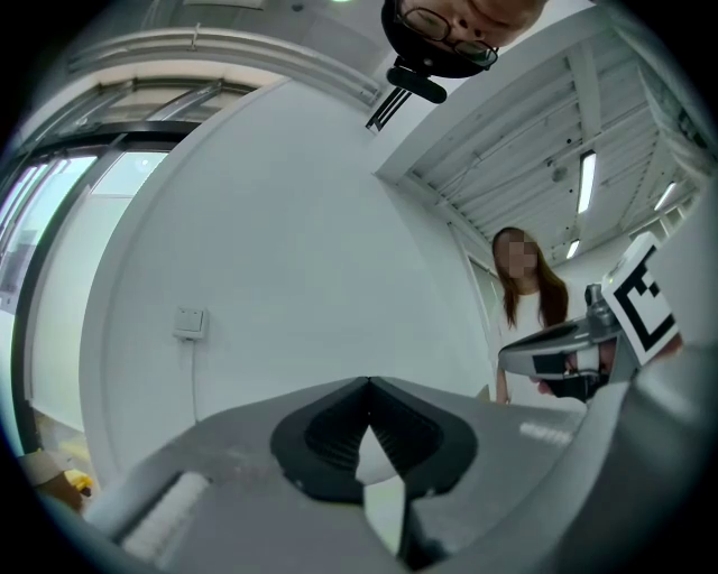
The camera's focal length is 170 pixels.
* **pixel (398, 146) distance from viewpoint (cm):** 94.4
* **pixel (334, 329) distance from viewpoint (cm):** 57.0
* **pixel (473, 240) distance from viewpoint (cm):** 214.6
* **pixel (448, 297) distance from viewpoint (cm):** 112.4
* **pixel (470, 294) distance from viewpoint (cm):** 144.1
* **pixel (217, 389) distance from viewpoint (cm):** 31.8
